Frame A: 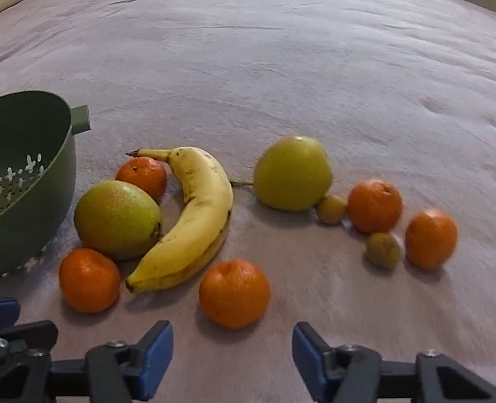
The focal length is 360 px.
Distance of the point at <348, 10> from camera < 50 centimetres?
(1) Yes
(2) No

2

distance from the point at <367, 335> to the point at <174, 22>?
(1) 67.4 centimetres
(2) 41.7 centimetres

1

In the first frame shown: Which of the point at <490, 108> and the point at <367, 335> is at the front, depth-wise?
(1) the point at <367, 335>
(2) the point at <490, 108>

1

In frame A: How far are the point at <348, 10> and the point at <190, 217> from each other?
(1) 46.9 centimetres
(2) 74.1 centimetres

2

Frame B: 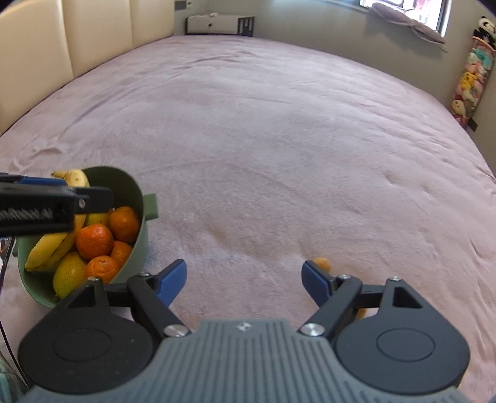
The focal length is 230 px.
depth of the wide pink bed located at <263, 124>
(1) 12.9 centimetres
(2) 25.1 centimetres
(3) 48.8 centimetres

3

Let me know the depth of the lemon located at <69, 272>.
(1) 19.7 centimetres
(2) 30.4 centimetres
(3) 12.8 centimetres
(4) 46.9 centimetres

1

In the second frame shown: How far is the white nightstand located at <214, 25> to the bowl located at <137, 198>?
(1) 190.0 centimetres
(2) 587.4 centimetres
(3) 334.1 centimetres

1

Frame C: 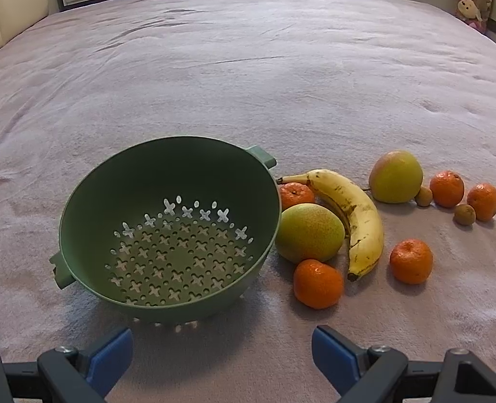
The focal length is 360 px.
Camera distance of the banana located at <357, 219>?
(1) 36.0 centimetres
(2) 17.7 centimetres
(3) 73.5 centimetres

1

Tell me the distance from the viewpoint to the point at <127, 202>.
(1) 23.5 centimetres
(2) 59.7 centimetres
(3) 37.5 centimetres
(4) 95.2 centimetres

3

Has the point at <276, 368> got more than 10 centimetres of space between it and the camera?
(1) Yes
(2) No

1

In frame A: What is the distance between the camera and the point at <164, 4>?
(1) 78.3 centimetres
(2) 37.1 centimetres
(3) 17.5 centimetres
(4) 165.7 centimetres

1

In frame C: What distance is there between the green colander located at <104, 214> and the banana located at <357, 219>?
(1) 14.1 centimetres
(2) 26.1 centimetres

2

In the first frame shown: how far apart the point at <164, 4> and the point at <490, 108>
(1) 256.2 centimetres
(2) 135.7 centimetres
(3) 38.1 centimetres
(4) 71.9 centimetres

4

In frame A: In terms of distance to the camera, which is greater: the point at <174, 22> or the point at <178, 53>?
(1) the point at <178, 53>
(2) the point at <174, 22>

2

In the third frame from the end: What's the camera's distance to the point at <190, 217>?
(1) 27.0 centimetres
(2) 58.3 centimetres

1

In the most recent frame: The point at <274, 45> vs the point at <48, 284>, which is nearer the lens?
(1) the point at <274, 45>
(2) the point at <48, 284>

2

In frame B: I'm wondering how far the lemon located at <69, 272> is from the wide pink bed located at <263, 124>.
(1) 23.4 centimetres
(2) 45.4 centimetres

2

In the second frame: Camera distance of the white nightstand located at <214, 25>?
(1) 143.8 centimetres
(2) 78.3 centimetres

1

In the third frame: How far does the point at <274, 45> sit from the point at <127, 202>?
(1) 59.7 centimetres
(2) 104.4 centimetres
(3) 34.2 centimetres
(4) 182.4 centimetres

1

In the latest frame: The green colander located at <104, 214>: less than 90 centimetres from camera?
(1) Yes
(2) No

1

